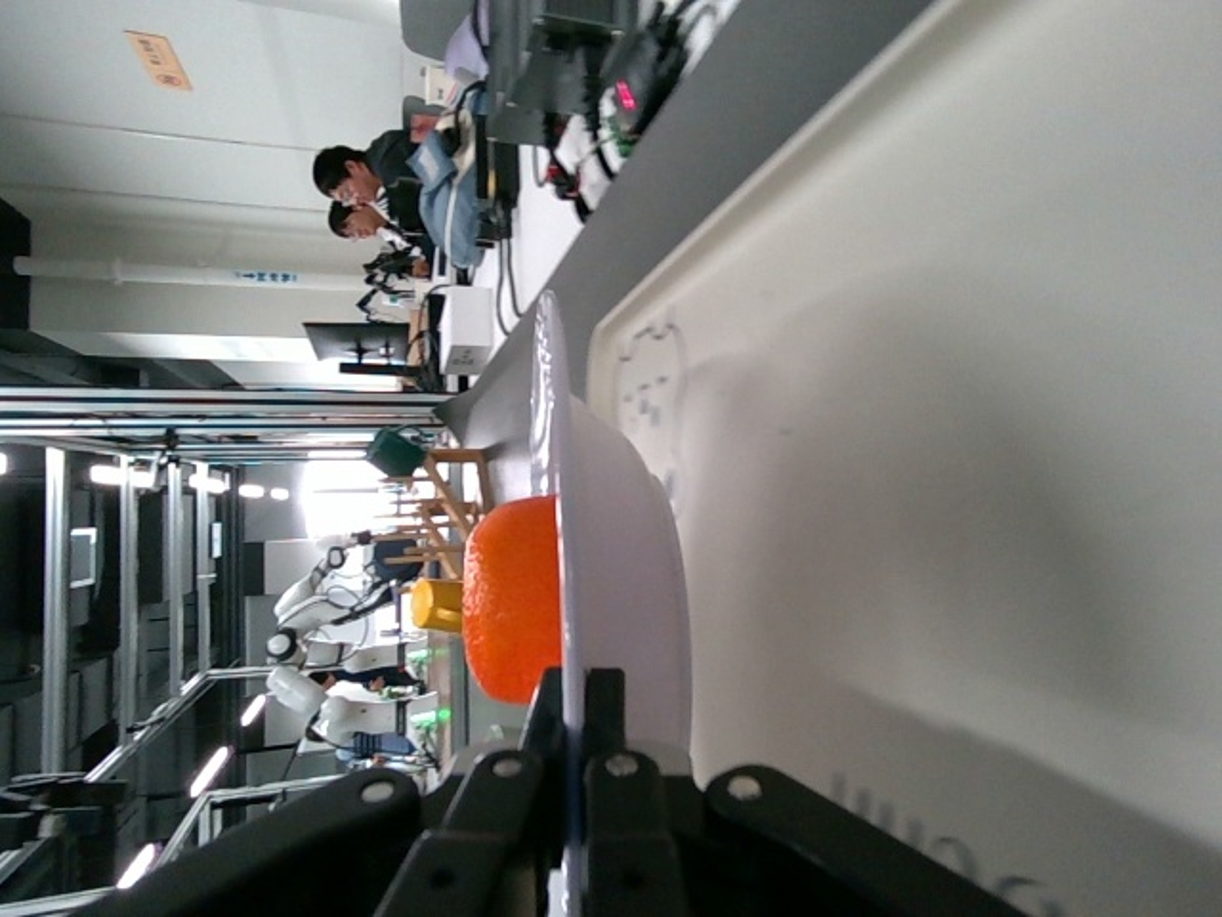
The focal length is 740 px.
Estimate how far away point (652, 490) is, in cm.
19.3
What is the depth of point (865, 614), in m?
0.197
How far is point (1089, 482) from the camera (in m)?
0.133
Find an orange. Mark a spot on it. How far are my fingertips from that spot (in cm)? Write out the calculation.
Where the fingertips would meet: at (567, 730), depth ≈ 16.4 cm
Orange: at (510, 564), depth ≈ 19.9 cm
Ahead = object depth − fingertip depth = 19.9 − 16.4 = 3.5 cm
Right of the fingertips ≈ -1.8 cm
Down from the fingertips ≈ -3.2 cm
Straight-line distance = √(ahead² + right² + down²) = √(3.5² + (-1.8)² + (-3.2)²) = 5.1 cm
